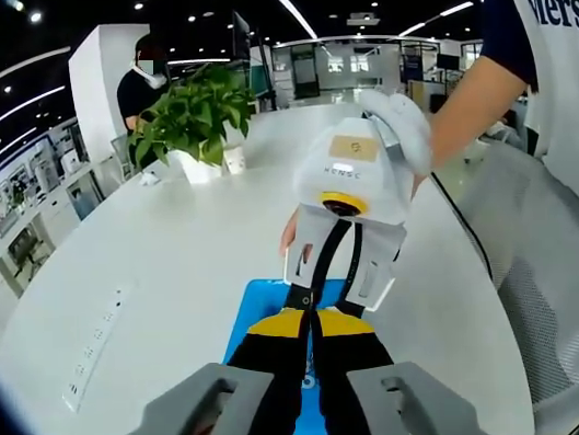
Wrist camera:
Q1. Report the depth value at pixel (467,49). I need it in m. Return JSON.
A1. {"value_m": 3.289}

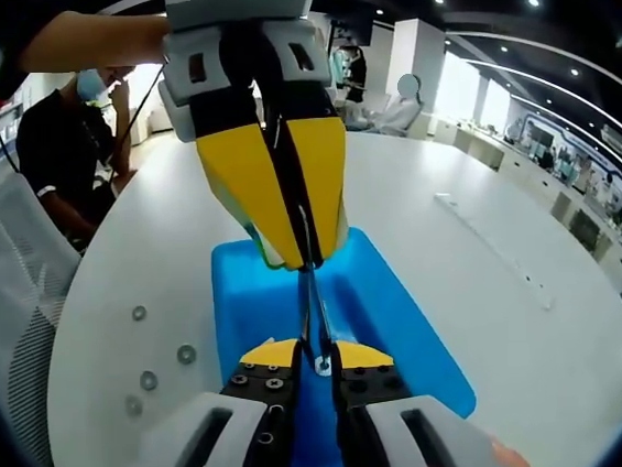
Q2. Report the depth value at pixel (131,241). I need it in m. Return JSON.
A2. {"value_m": 0.225}

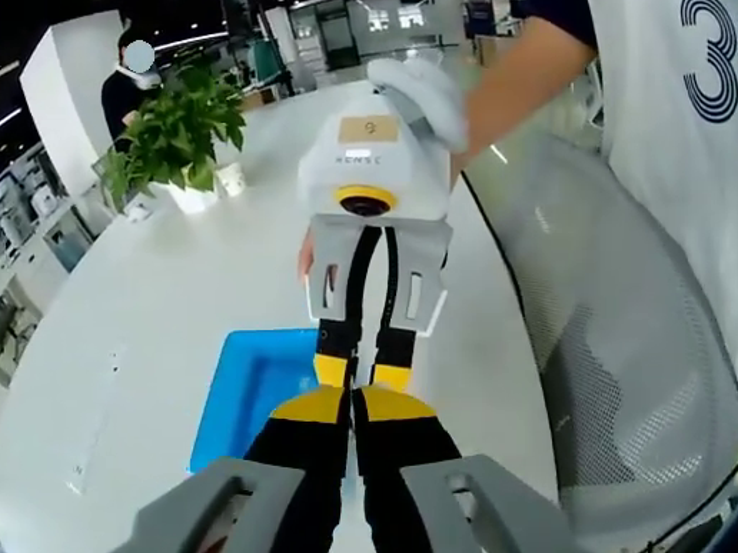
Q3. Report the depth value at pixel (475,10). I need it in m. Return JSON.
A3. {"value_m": 3.701}

